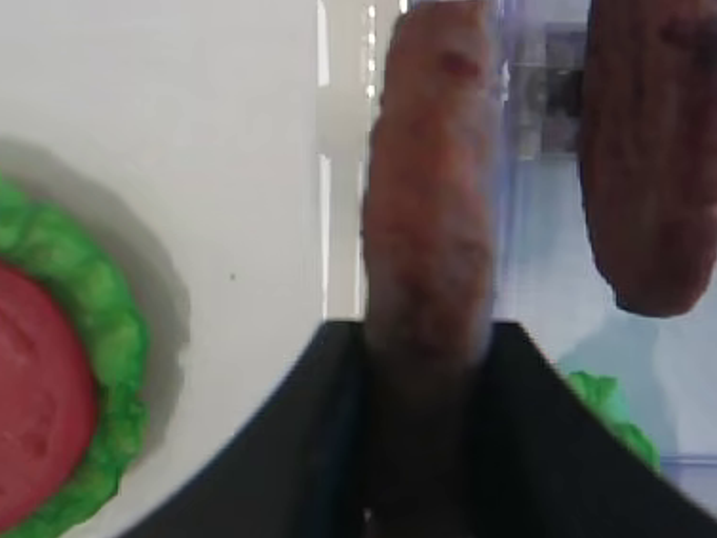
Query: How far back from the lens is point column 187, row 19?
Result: around 0.25 metres
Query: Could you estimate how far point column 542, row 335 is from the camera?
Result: around 0.28 metres
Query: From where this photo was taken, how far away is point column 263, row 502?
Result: around 0.08 metres
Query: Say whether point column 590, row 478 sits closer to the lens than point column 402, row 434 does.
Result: yes
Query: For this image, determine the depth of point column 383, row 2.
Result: around 0.25 metres
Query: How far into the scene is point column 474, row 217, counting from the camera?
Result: around 0.11 metres
